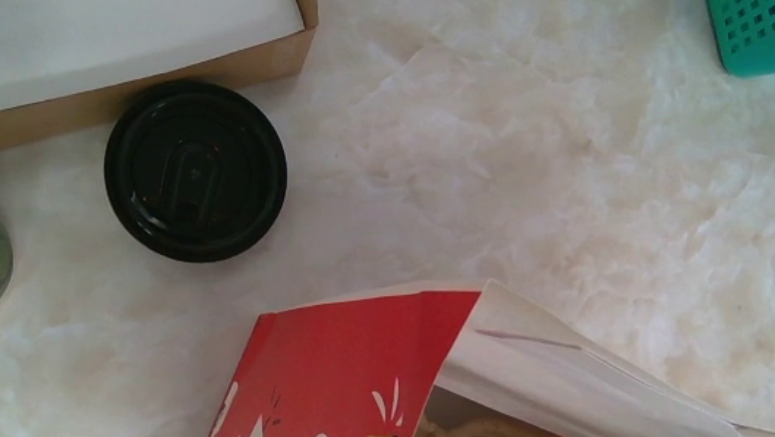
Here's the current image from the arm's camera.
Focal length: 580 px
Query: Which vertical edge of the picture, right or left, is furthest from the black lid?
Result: Right
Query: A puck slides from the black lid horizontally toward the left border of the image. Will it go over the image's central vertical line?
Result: No
